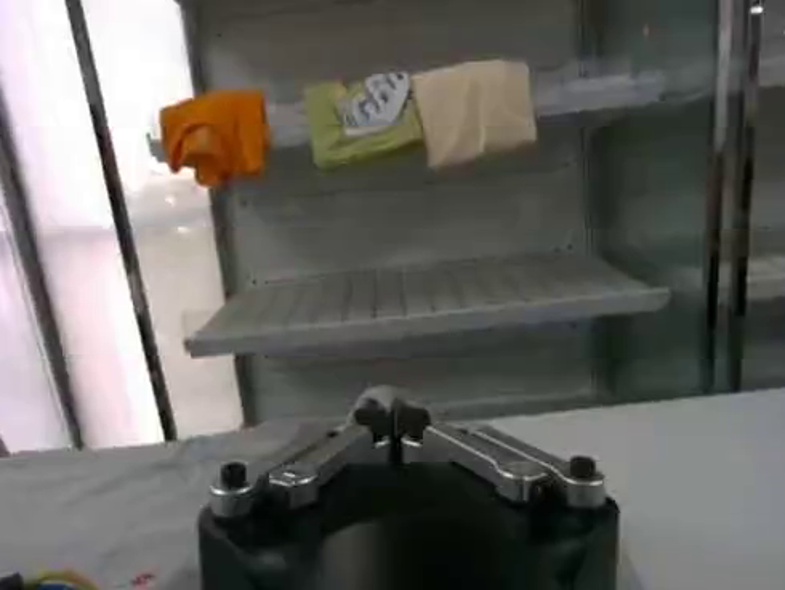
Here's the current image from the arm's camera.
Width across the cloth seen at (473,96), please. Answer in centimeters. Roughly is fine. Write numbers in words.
nineteen centimetres
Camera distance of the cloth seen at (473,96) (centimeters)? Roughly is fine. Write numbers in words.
eighty-nine centimetres
